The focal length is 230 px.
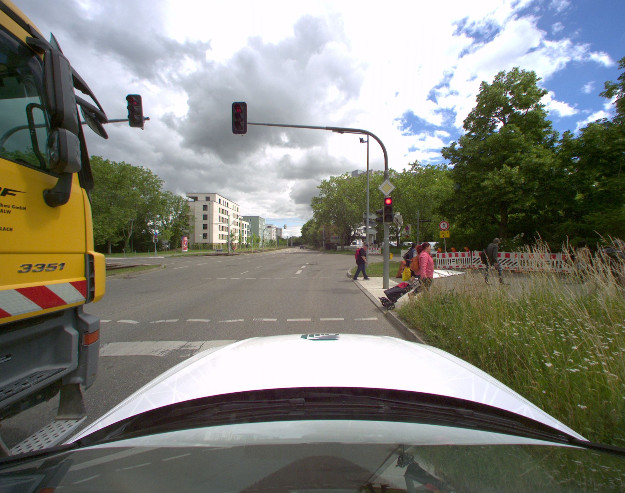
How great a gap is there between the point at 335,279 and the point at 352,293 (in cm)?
306

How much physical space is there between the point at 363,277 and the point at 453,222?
570 inches

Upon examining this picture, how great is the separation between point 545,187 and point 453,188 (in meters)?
4.66

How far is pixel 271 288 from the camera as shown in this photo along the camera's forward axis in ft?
27.9

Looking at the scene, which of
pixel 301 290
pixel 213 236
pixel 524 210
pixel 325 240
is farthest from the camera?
pixel 213 236

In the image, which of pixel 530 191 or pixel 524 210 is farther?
pixel 524 210

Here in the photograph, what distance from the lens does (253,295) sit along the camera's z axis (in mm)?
7301

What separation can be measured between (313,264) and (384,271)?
7084mm

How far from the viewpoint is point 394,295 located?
5368 millimetres

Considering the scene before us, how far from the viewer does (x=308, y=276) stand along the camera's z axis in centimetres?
1156

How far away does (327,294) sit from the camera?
7.43 meters

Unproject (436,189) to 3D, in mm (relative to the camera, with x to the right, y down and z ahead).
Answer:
(9871, -4595, 19374)

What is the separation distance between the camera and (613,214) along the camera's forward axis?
33.5 feet

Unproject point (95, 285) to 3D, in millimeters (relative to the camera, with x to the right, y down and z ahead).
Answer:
(-1606, 288, 1700)

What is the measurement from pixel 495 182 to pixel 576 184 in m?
5.08

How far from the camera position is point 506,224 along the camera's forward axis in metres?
18.1

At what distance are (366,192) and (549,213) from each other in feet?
41.6

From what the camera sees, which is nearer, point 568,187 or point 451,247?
point 568,187

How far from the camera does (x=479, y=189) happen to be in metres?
14.2

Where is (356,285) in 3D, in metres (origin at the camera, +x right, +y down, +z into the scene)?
(1.48, 1.50, 8.70)

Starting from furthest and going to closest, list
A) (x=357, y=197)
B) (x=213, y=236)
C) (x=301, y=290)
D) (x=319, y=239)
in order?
1. (x=213, y=236)
2. (x=319, y=239)
3. (x=357, y=197)
4. (x=301, y=290)

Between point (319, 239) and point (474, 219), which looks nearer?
point (474, 219)

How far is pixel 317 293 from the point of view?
24.6 feet
